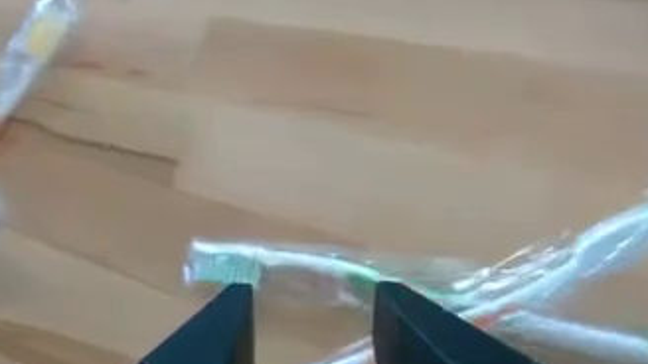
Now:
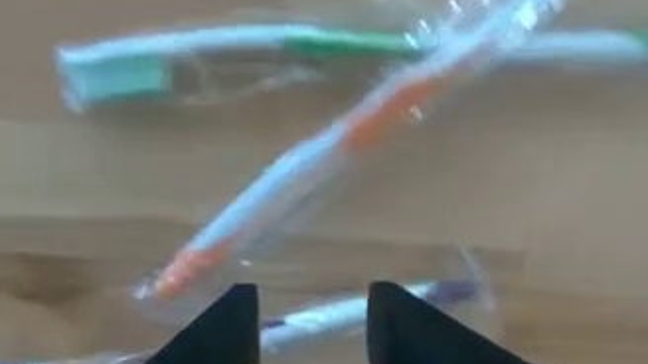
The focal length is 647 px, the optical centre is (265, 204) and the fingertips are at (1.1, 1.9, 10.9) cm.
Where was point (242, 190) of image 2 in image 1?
out of view
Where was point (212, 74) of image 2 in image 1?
[293, 285]
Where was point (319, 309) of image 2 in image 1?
out of view
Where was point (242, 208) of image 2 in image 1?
out of view
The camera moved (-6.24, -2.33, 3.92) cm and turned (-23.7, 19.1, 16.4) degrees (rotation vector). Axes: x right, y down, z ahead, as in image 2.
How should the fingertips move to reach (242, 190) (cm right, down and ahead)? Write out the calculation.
Same point in image 1: out of view, so can't triangulate
Depth ≈ 20.6 cm
Right of the camera = (x − centre x) × depth / focal length = (242 − 265) × 20.6 / 647 = -0.7 cm
Down from the camera = (y − centre y) × depth / focal length = (190 − 204) × 20.6 / 647 = -0.4 cm
From the fingertips = (right, down, depth) − fingertips = (-0.7, -0.4, 20.6) − (1.1, 1.9, 10.9) = (-1.8, -2.3, 9.7) cm
Between the fingers? no
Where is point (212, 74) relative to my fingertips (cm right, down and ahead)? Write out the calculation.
Same point in image 1: (293, 285)
Lens distortion: small
Corrected for the turn = (293, 285) rotated by (23.7, -19.1, -16.4) degrees = (52, 32)
Shift in x = 52 − 212 = -160 px
Pixels from centre = 52 − 265 = -213 px
Depth = (focal length × move right − pixels from centre × move ahead) / shift = (647 × (-6.24) − (-213) × 3.92) / (-160) = (-4037.28 − (-834.96)) / (-160) = -3202.32 / (-160) = 20.0 cm
Right of the camera = (x − centre x) × depth / focal length = (212 − 265) × 20.0 / 647 = -1.6 cm
Down from the camera = (y − centre y) × depth / focal length = (74 − 204) × 20.0 / 647 = -4.0 cm
From the fingertips = (right, down, depth) − fingertips = (-1.6, -4.0, 20.0) − (1.1, 1.9, 10.9) = (-2.7, -5.9, 9.1) cm
Between the fingers? no
